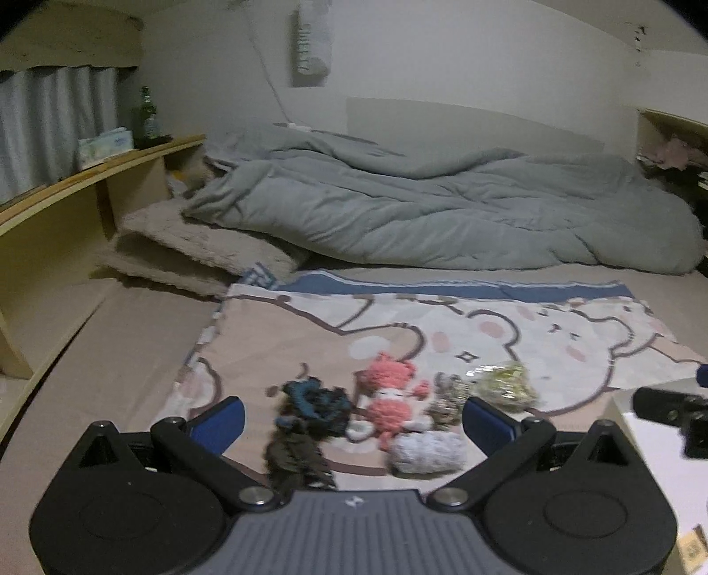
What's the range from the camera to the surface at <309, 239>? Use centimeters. Around 70 cm.
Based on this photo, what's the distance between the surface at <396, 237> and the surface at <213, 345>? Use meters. Around 0.47 m.
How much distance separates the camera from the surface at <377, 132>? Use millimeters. Around 1065 mm.
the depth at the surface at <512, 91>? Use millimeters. Around 942 mm.
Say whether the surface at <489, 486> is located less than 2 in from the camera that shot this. Nope.
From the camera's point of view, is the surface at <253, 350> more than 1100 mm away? Nope.
